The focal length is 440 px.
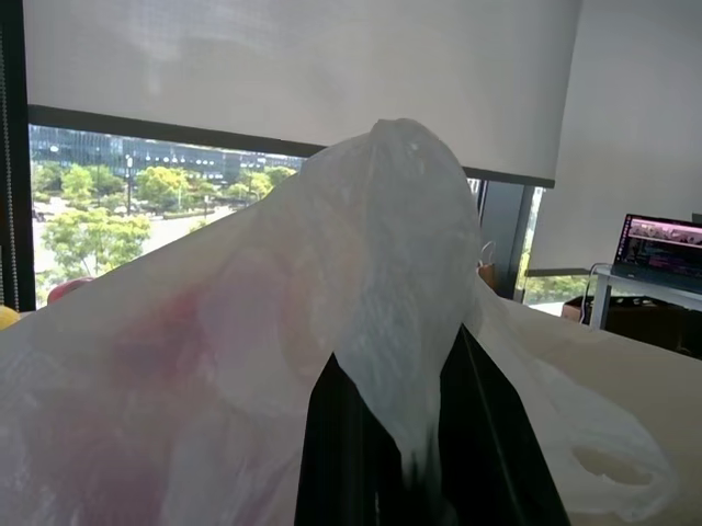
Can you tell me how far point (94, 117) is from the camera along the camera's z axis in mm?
679

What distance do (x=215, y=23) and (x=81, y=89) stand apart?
0.242 m

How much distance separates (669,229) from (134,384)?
5.075 feet

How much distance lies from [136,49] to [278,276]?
73.3 cm

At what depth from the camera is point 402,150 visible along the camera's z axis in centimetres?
9.1

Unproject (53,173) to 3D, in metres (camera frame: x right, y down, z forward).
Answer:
(-0.547, -0.162, 0.774)

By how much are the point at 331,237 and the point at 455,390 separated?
0.181 ft

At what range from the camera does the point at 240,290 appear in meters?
0.126

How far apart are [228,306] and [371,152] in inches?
2.54

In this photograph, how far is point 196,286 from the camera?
0.132 meters

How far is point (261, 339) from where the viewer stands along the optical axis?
119 mm

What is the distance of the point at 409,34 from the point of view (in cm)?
92.7

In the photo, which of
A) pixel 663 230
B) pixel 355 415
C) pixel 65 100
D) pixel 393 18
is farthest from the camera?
pixel 663 230

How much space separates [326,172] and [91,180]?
0.851 m

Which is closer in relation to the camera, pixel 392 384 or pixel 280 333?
pixel 392 384

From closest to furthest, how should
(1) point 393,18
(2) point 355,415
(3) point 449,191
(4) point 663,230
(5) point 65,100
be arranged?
(2) point 355,415, (3) point 449,191, (5) point 65,100, (1) point 393,18, (4) point 663,230

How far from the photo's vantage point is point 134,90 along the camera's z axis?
2.277ft

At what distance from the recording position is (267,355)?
116 millimetres

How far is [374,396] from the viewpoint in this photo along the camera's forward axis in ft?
0.206

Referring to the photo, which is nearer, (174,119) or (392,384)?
(392,384)

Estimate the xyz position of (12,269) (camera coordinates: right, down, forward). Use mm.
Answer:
(-535, 11, 665)

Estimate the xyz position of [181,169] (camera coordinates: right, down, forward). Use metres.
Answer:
(-0.350, -0.190, 0.874)

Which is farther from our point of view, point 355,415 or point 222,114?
point 222,114
